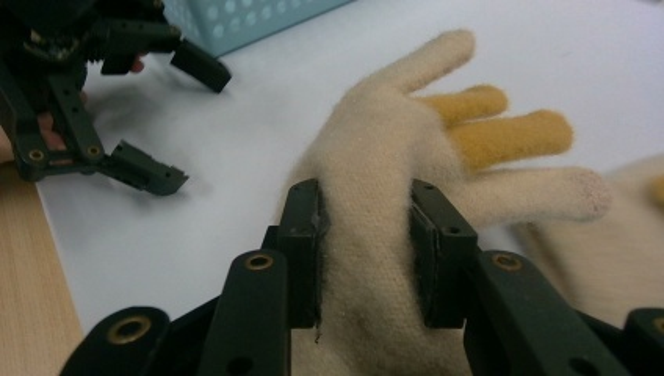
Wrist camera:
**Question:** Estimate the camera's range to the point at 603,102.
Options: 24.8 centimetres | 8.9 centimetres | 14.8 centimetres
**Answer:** 24.8 centimetres

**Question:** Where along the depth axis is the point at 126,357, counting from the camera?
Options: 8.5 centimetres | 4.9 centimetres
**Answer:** 4.9 centimetres

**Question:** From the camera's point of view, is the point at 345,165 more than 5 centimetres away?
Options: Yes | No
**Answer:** Yes

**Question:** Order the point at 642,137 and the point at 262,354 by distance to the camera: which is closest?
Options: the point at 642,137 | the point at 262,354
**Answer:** the point at 262,354

